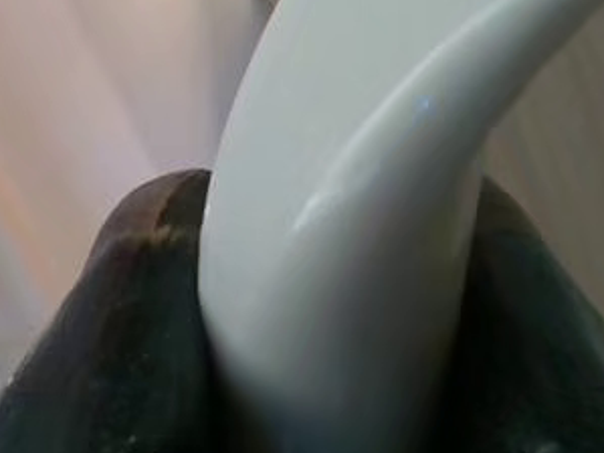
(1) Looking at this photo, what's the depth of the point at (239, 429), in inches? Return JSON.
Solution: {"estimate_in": 2.5}
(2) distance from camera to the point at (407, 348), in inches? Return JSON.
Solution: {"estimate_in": 2.4}
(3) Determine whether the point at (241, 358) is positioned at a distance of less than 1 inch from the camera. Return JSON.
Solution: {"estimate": false}
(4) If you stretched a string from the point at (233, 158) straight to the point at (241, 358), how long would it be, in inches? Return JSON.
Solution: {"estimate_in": 0.6}
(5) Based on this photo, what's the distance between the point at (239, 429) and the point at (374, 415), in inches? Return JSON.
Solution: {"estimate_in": 0.4}
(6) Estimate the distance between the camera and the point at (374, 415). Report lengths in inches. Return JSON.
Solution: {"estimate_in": 2.4}
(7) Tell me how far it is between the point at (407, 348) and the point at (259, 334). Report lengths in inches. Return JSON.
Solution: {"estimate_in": 0.4}
